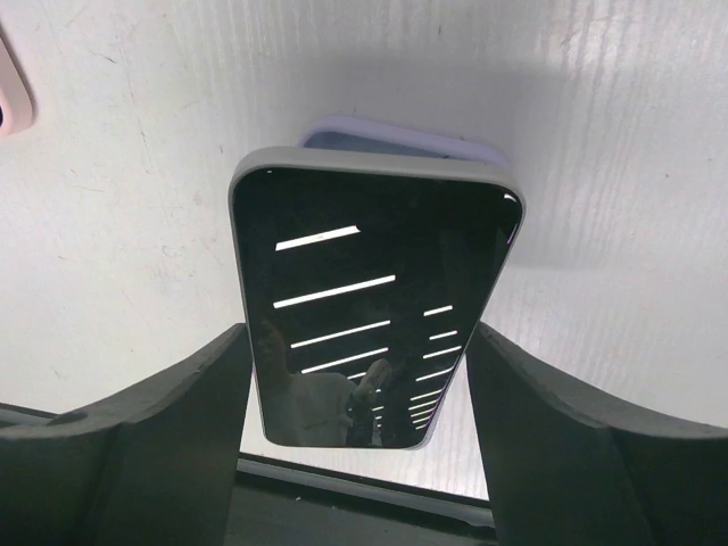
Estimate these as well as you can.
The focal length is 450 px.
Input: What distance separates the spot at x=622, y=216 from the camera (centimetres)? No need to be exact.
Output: 15 centimetres
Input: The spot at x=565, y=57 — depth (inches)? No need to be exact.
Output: 5 inches
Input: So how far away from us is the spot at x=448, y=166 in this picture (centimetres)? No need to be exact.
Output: 11 centimetres
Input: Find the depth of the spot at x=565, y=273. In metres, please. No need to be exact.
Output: 0.16 metres
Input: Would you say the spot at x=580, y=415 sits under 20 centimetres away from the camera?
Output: Yes
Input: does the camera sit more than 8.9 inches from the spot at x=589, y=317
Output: No
